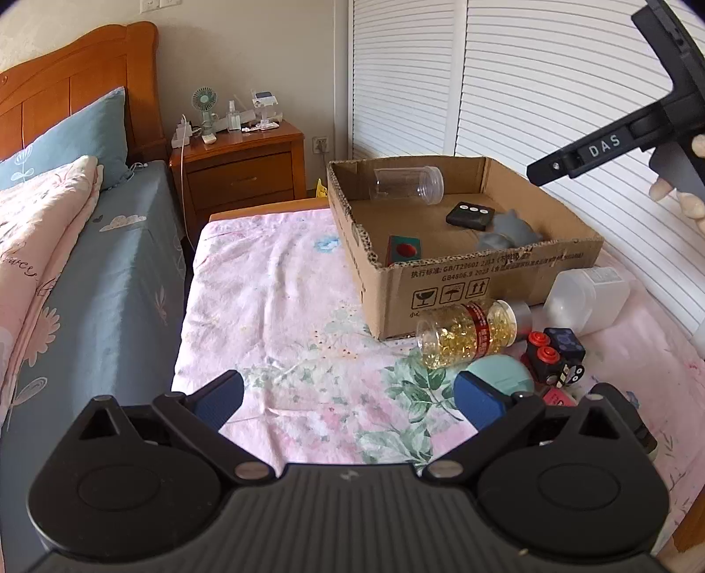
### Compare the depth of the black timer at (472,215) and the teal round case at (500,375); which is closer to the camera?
Should be the teal round case.

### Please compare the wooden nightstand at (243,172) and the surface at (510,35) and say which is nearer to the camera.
The surface at (510,35), by the look of it.

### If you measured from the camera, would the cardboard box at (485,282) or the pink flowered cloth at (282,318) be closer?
The cardboard box is the nearer one.

